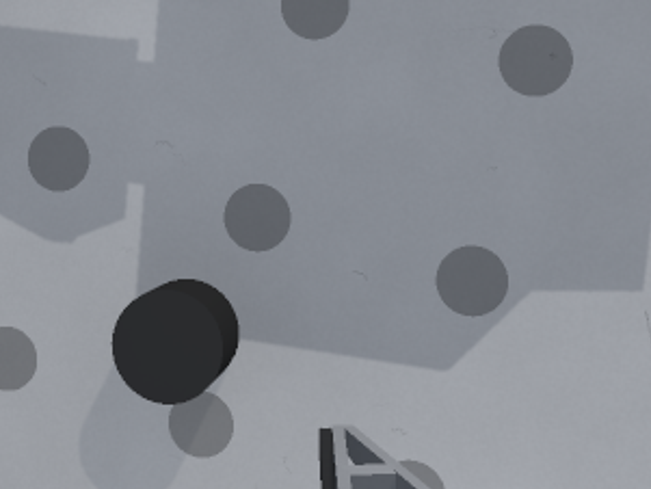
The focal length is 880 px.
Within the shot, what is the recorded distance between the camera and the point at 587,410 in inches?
6.04

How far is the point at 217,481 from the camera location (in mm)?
163

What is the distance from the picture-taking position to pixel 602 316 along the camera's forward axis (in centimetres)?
15.1

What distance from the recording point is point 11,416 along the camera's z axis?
0.166 metres

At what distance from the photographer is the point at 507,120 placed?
0.491ft

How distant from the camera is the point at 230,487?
0.163 meters

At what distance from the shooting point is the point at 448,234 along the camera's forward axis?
153 millimetres

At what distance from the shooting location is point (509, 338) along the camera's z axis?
15.4 cm

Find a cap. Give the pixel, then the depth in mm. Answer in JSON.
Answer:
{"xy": [176, 340], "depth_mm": 147}
